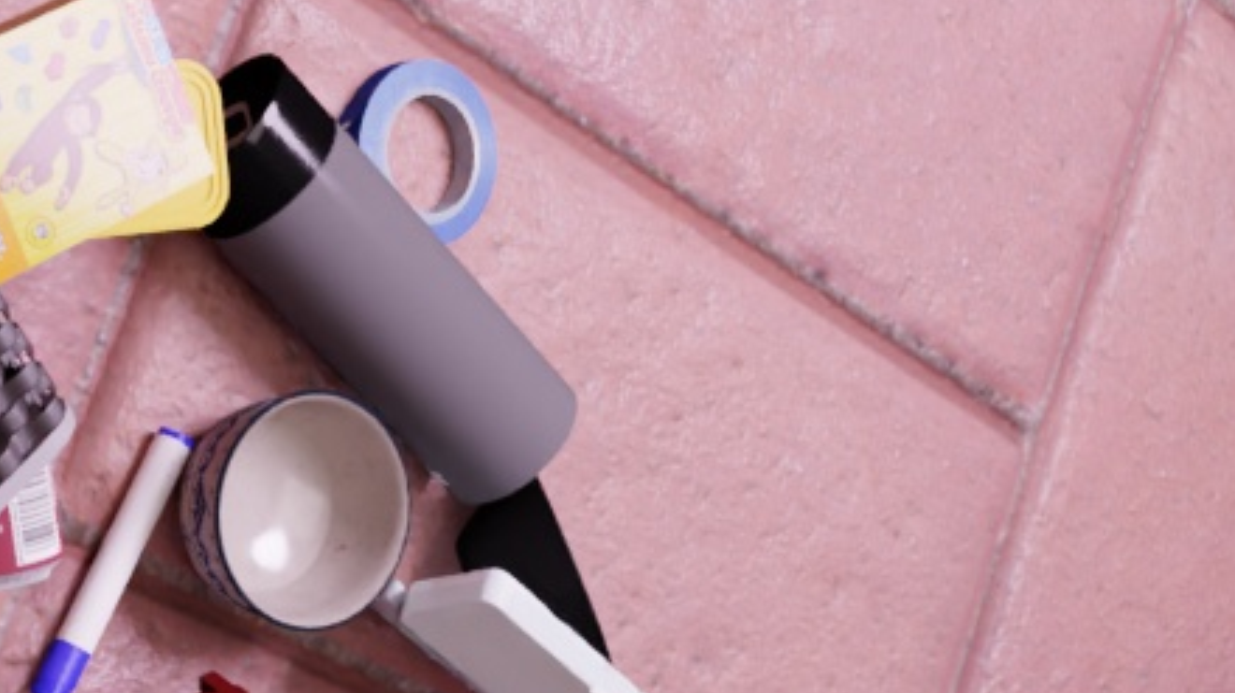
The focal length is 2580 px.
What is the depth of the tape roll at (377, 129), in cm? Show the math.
Edge pixels: (361, 83), (481, 217)
Real size parallel to the image plane ≈ 9.2 cm
Apparent size = √((481 − 361)² + (217 − 83)²) = 180 px
Distance from the camera = focal length × real size / apparent size = 2580 × 9.2 / 180 = 131.9 cm
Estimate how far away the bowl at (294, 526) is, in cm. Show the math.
Edge pixels: (299, 391), (299, 632)
Real size parallel to the image plane ≈ 11.7 cm
Apparent size = 632 − 391 = 241 px
Distance from the camera = focal length × real size / apparent size = 2580 × 11.7 / 241 = 125.3 cm
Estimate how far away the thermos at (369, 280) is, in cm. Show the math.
Edge pixels: (221, 81), (556, 456)
Real size parallel to the image plane ≈ 24.6 cm
Apparent size = √((556 − 221)² + (456 − 81)²) = 503 px
Distance from the camera = focal length × real size / apparent size = 2580 × 24.6 / 503 = 126.2 cm
